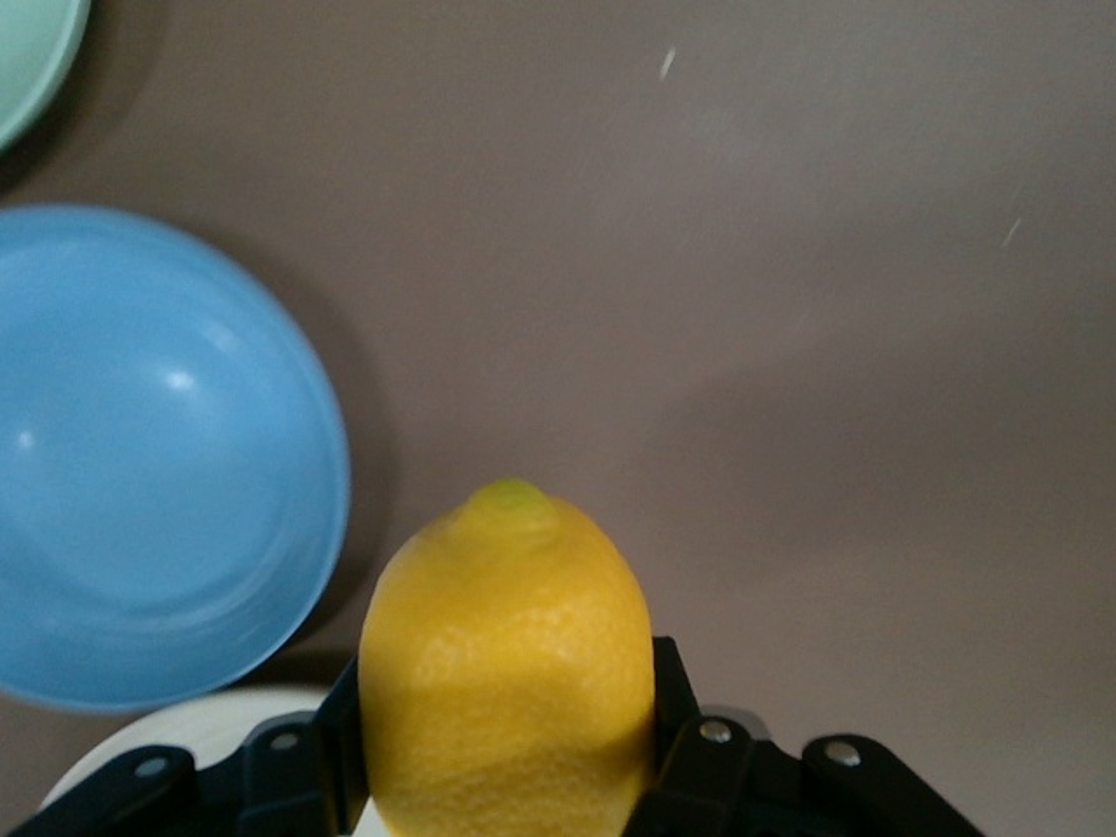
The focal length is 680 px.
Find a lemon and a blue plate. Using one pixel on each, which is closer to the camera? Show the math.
Lemon: at (506, 666), depth ≈ 11.1 cm
Blue plate: at (176, 454), depth ≈ 26.7 cm
Comparison: 11.1 < 26.7
Closer to the camera: lemon
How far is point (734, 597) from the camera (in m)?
0.300
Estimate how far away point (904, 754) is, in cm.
31.2
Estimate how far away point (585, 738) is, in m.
0.113
